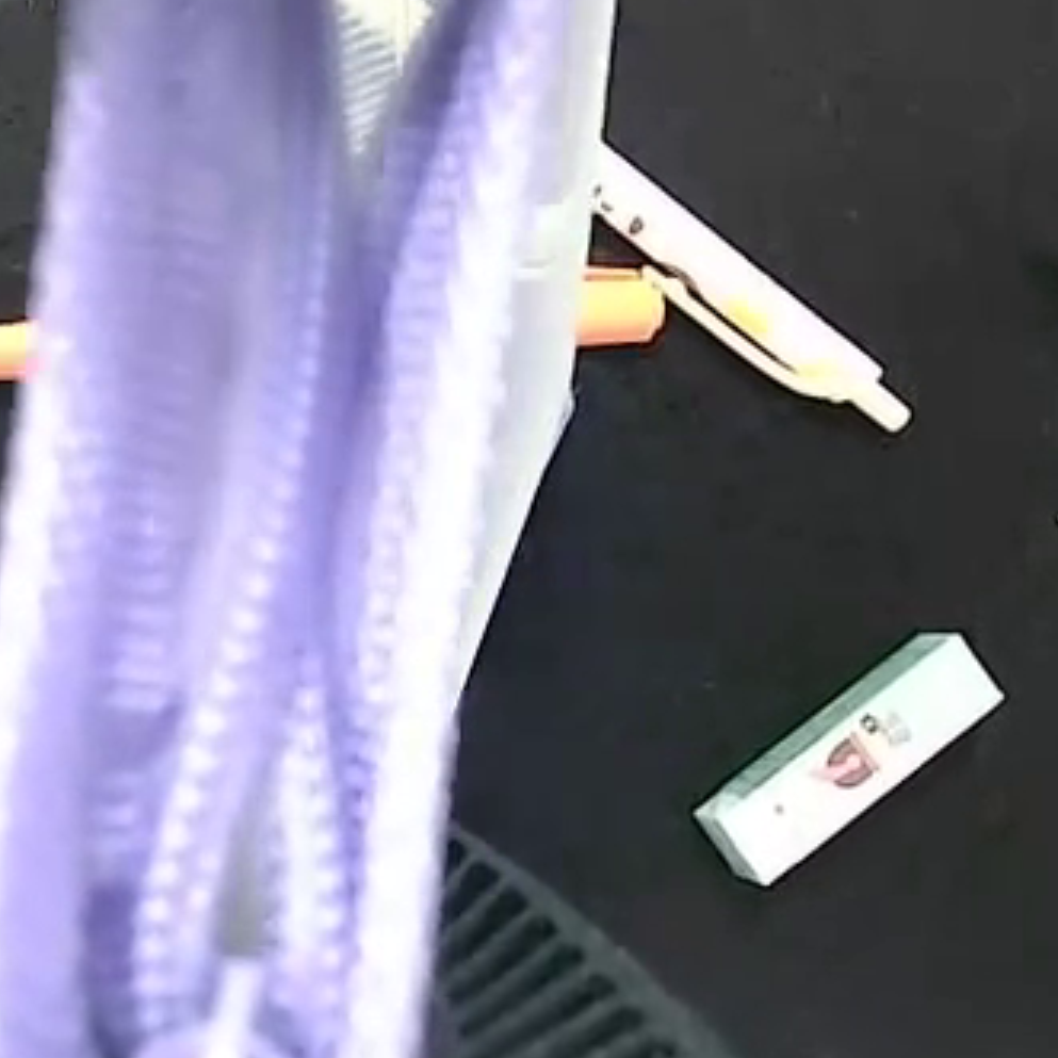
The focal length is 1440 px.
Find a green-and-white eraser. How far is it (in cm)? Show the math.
Position in the image: (931, 688)
Endpoints: (724, 852), (974, 658)
Size in the image = √((974 - 724)² + (852 - 658)²) = 316 px
Real size ≈ 6.2 cm
Depth = focal length × real size / size in the image = 1440 × 6.2 / 316 = 28.3 cm
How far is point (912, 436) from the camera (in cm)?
29.2
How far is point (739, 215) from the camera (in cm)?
28.9
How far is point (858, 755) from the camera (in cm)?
28.0
